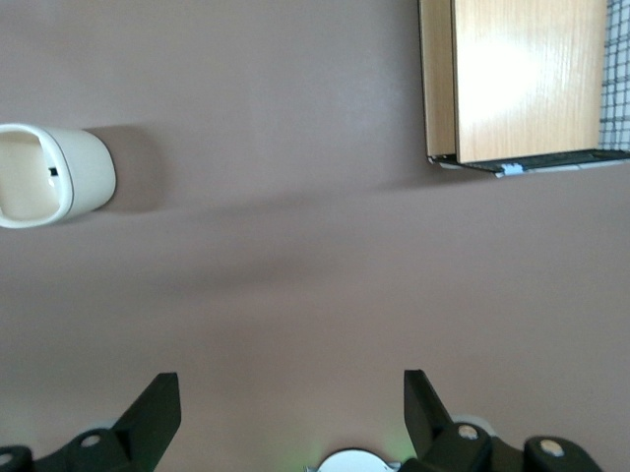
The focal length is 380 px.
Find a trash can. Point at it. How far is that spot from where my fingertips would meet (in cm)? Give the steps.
Where the fingertips would meet: at (295, 366), depth ≈ 15.5 cm
Trash can: at (57, 176), depth ≈ 48.2 cm
Ahead = object depth - fingertip depth = 48.2 - 15.5 = 32.7 cm
Right of the fingertips ≈ -32.6 cm
Down from the fingertips ≈ -13.1 cm
Straight-line distance = √(ahead² + right² + down²) = √(32.7² + (-32.6)² + (-13.1)²) = 48.0 cm
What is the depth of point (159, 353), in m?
0.683
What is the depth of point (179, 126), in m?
0.583
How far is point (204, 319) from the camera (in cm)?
66.3
